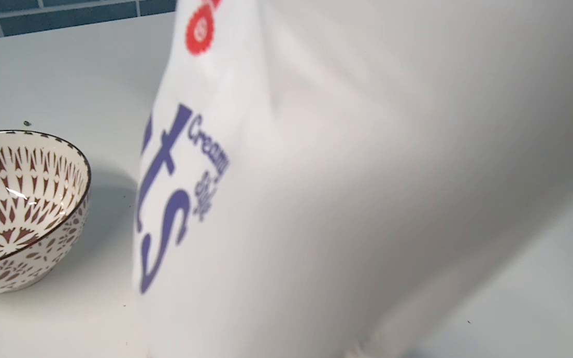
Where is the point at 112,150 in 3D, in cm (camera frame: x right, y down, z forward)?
(-15.9, -2.3, 31.5)

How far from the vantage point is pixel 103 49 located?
46.9 centimetres

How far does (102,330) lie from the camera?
0.19 metres

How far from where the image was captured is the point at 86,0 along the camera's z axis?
1.795ft

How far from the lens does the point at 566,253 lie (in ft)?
1.03

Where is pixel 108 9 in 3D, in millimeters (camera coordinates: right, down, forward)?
(-287, -251, 575)

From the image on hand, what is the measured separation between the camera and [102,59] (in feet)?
1.47

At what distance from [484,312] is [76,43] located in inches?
21.29

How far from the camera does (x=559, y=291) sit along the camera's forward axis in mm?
277

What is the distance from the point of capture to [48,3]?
20.21 inches

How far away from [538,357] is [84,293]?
0.30 meters

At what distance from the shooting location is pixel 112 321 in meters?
0.20

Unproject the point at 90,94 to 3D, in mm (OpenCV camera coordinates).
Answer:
(-213, -84, 379)

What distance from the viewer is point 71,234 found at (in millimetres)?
193

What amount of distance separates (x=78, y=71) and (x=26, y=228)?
0.792 ft
